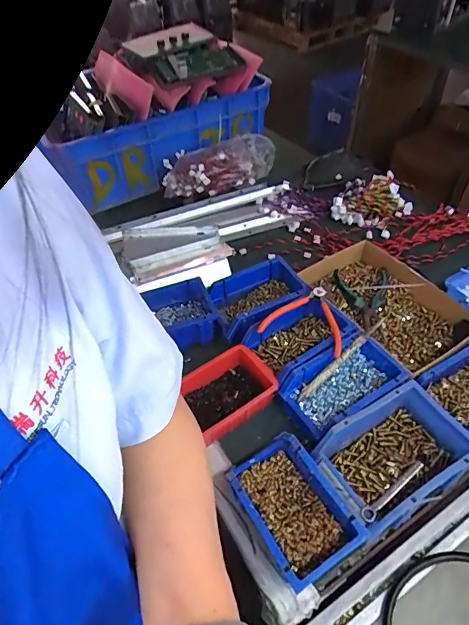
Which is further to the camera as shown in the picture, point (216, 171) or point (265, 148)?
point (265, 148)

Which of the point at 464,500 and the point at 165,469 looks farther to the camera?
the point at 464,500

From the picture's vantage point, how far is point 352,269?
2.662 feet

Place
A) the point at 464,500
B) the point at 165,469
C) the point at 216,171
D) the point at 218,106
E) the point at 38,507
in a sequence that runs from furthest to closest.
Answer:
the point at 218,106 → the point at 216,171 → the point at 464,500 → the point at 165,469 → the point at 38,507

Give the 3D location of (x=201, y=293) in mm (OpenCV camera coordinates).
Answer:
(-57, -33, 723)

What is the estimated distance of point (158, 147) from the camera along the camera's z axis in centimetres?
111.2

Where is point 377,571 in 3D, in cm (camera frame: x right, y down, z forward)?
(17.7, 31.9, 52.2)

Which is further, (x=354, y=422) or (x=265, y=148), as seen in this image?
(x=265, y=148)

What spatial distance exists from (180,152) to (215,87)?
0.192 m

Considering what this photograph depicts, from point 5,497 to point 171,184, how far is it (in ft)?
3.131

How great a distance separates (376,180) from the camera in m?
0.984

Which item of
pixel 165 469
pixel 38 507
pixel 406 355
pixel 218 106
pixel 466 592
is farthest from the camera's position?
pixel 218 106

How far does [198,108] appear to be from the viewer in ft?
3.545

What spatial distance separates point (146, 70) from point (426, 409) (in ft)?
3.556

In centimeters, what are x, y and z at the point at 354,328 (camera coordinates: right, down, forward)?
(18.7, 2.5, 65.7)

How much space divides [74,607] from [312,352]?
0.441 m

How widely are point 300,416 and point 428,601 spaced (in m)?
0.258

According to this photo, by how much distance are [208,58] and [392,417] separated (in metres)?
1.091

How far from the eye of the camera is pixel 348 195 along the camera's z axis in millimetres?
988

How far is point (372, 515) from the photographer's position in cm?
49.7

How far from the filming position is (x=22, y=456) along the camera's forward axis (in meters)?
0.204

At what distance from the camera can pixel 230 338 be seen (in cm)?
69.8

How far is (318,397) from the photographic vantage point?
634 mm
